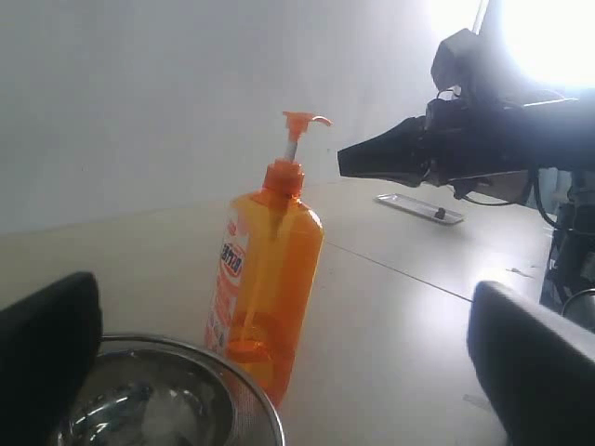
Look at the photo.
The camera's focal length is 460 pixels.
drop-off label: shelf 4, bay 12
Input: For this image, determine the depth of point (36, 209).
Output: Estimated at 0.711 m.
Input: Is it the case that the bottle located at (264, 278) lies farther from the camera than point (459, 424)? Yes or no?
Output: no
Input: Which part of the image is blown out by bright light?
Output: The top right corner is overexposed.
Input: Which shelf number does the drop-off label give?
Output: Shelf 4
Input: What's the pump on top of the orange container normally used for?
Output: It's pressed down to dispense the liquid inside.
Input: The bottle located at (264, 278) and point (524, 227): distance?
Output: Close to 1.202 m.
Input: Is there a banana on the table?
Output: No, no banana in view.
